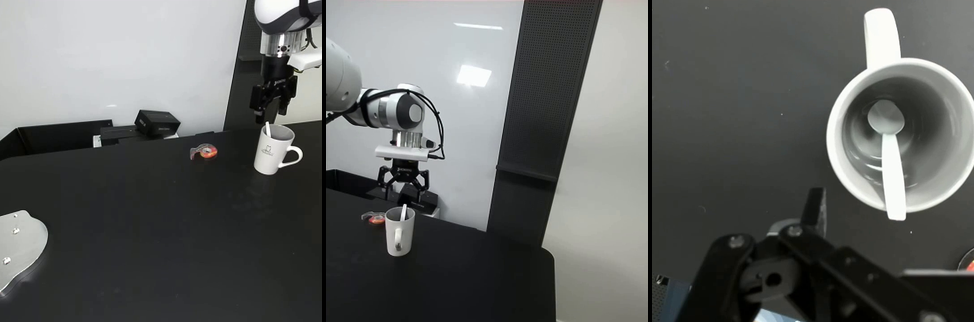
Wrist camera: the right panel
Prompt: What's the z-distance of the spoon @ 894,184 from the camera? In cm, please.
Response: Somewhere near 19.1 centimetres.

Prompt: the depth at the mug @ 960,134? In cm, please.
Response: I'd say 18.9 centimetres.

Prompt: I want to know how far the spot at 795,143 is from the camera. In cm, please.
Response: Maybe 31.5 centimetres.

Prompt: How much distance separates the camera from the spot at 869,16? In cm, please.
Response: That's 20.6 centimetres.

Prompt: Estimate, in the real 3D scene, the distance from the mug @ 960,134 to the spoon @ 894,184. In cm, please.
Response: I get 5.0 centimetres.

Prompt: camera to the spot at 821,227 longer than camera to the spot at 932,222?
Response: No.

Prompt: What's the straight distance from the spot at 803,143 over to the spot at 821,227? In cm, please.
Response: Close to 18.6 centimetres.

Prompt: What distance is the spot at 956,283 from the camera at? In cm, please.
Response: Approximately 8.8 centimetres.

